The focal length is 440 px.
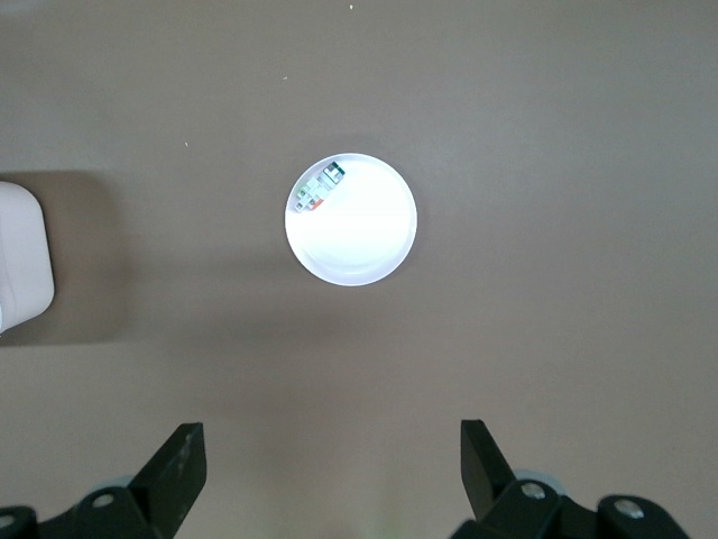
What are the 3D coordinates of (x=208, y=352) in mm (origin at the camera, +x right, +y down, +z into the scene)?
(-234, 123, 660)

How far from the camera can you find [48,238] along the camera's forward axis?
637mm

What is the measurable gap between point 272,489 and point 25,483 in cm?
40.4

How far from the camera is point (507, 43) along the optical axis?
22.85 inches

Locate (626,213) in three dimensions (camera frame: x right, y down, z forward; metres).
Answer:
(0.377, -0.082, 0.613)

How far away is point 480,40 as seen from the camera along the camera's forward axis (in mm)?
581

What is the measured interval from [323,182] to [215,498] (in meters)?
0.534

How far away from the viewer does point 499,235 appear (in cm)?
62.2

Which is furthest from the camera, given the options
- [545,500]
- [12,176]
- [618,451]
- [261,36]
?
[618,451]

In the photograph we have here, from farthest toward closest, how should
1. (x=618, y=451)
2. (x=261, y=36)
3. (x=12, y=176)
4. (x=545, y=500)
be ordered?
(x=618, y=451) → (x=12, y=176) → (x=261, y=36) → (x=545, y=500)

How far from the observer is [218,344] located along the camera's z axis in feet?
2.158

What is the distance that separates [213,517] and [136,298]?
379 millimetres

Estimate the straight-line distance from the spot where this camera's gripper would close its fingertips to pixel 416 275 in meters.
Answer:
0.482

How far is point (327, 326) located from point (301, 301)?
5.3 cm

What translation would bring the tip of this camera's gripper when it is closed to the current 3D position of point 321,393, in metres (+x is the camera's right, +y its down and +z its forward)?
(-0.051, 0.128, 0.502)

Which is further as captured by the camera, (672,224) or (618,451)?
(618,451)

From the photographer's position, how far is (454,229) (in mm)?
622

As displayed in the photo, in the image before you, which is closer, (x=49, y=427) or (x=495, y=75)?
(x=495, y=75)

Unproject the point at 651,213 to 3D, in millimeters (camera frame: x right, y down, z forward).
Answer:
(412, -82, 612)

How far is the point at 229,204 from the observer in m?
0.624

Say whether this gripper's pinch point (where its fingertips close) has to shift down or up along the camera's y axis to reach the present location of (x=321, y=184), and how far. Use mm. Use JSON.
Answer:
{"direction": "up", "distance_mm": 176}

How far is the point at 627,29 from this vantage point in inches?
22.61

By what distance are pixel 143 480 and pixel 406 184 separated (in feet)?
1.781

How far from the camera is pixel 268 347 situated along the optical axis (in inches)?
25.84

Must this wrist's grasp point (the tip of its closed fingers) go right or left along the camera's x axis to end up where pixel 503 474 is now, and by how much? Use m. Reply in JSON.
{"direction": "right", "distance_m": 0.048}

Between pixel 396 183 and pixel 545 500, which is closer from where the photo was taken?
pixel 545 500

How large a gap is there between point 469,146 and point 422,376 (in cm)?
34.3
